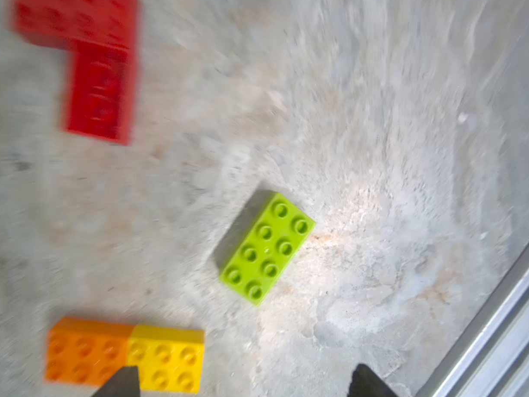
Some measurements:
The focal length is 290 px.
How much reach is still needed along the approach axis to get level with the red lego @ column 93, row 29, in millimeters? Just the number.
116
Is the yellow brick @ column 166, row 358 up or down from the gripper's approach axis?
down
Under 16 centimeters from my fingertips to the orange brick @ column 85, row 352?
Yep.
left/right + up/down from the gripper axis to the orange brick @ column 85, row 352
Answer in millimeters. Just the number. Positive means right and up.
(-96, -64)
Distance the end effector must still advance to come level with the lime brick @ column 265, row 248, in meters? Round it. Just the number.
0.10
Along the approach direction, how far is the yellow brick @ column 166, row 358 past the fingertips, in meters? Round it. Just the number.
0.06
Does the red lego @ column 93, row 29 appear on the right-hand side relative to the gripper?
Nope.
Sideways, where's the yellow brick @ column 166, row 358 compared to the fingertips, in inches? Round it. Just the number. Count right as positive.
-2
